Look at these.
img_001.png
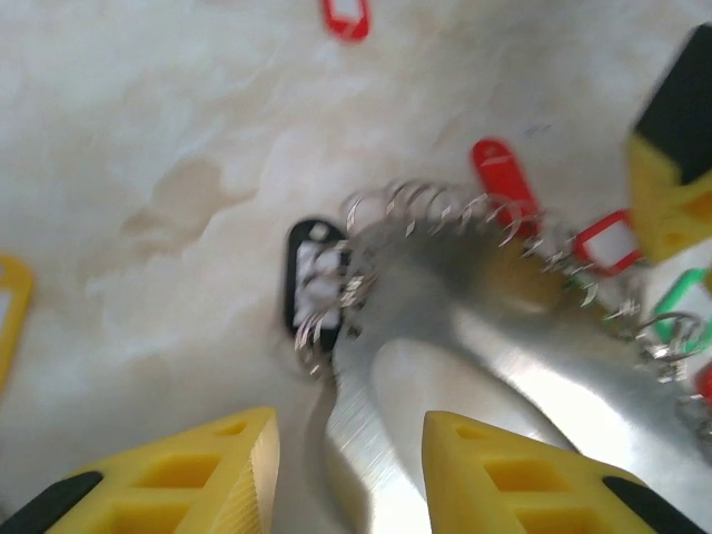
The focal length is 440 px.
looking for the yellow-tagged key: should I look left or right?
Left.

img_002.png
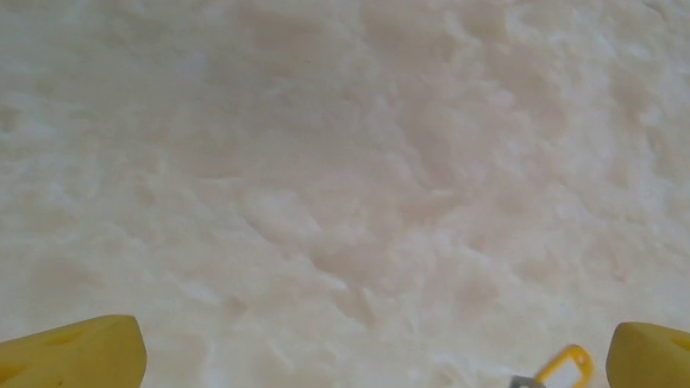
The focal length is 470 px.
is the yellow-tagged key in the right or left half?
Right.

